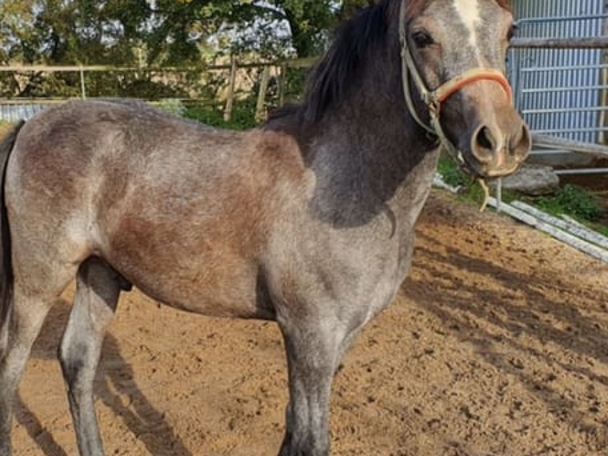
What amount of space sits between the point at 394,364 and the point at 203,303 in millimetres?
2105

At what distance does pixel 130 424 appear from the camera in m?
3.84

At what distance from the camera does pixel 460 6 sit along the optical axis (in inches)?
83.3

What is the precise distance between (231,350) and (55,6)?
706 inches

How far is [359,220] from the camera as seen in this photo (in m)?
2.47

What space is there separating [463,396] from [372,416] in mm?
567

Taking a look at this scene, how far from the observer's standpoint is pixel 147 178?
2.83 metres

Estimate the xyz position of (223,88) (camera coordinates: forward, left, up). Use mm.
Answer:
(18301, 2028, 3481)

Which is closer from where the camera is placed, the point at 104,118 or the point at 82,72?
the point at 104,118

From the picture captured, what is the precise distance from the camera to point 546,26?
12130mm

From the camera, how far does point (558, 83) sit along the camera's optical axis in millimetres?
11558

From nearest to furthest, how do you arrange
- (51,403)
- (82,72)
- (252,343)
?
1. (51,403)
2. (252,343)
3. (82,72)

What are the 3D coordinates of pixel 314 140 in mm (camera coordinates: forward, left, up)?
(2610, -34, 310)

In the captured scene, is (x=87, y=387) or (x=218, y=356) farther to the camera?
(x=218, y=356)

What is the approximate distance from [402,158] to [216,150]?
75cm

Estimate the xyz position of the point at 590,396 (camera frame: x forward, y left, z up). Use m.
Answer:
(4.00, -1.55, -0.92)

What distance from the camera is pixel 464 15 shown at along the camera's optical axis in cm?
211

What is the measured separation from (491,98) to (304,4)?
14.0 m

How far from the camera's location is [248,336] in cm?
517

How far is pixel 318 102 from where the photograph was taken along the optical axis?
2643mm

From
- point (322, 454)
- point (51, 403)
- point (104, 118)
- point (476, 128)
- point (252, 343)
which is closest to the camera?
point (476, 128)

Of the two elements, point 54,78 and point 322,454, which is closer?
point 322,454

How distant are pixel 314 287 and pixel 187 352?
2.60m
